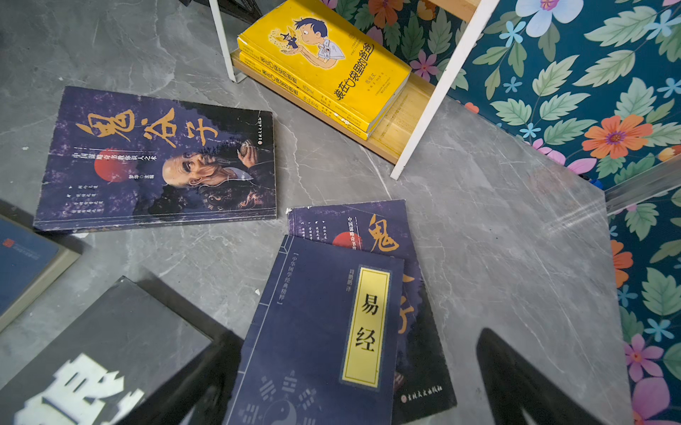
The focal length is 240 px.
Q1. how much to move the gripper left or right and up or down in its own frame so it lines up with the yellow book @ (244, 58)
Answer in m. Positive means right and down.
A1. -0.150, -0.109

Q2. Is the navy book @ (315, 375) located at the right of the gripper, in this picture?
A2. No.

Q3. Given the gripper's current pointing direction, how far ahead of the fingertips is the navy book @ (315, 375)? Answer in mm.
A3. 55

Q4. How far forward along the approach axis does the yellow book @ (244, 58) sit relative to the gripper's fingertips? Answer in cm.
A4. 32.2

